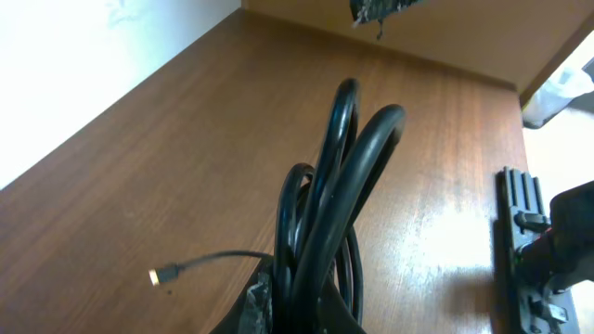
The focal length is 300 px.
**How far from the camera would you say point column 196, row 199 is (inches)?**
About 18.5 in.

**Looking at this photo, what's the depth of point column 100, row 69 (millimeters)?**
About 542 mm.

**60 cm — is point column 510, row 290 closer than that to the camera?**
Yes.

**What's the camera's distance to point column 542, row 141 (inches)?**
About 76.9 in.

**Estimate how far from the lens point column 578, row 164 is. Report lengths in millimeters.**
About 1844 mm.

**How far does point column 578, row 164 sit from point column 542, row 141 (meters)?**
About 0.230 m.

